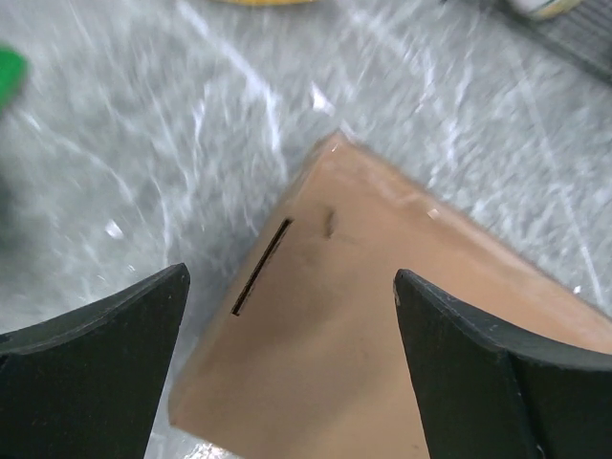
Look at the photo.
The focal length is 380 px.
In this image, the depth of pixel (x=141, y=370) is roughly 10.8 cm.
From the lens, pixel (x=248, y=61) is about 28.0 cm away.
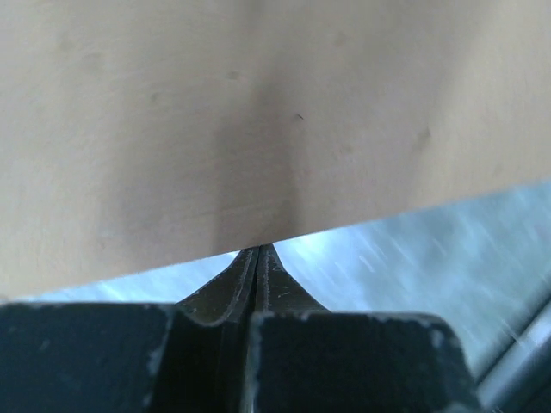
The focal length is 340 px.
In this image, the depth of pixel (x=378, y=69) is roughly 14.9 cm.
From the lens, pixel (x=440, y=131) is about 15.7 cm away.
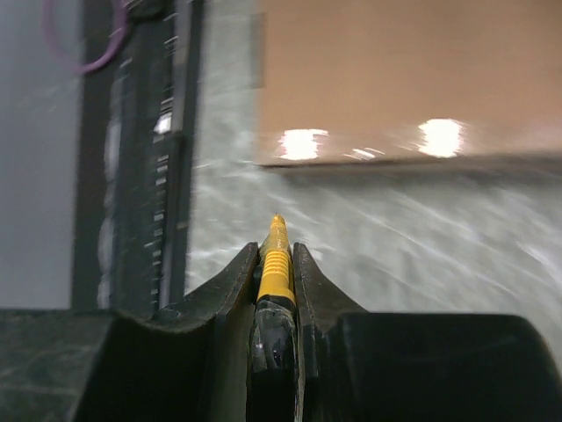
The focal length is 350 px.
In this image, the depth of pixel (x=168, y=294) is roughly 36.7 cm.
From the lens, pixel (x=253, y=175) is about 33.9 cm away.
